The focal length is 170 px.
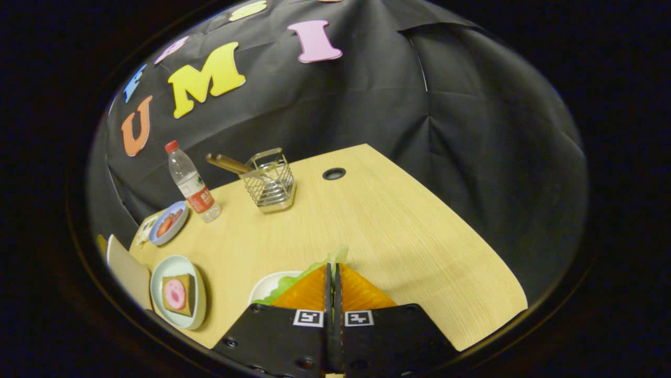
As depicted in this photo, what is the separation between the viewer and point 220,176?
58.4 centimetres

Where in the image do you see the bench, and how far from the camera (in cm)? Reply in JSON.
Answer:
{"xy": [367, 220], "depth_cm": 26.3}

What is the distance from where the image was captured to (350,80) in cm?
52.6

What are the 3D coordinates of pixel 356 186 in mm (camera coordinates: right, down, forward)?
(35, -16, 360)

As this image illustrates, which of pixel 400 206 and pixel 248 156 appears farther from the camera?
pixel 248 156

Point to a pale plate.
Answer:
(196, 305)

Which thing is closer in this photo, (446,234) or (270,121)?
(446,234)

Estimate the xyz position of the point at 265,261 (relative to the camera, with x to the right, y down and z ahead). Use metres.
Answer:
(-0.110, 0.117, 0.211)

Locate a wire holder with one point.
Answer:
(270,186)

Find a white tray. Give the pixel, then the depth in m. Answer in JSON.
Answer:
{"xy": [264, 286], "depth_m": 0.163}

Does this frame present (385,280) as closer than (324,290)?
No

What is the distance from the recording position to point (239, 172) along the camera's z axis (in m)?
0.25

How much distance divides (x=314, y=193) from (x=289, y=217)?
0.08m

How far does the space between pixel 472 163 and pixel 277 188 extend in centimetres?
65.9

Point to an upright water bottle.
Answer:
[192,182]

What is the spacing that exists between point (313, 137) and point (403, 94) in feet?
1.51

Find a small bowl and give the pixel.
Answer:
(169, 223)

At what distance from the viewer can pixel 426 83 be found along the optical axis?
50.4cm

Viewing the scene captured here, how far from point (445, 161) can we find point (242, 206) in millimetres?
774

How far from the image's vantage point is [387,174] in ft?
1.25

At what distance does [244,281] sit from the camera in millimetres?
177

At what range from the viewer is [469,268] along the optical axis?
138 mm

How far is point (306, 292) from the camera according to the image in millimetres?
90
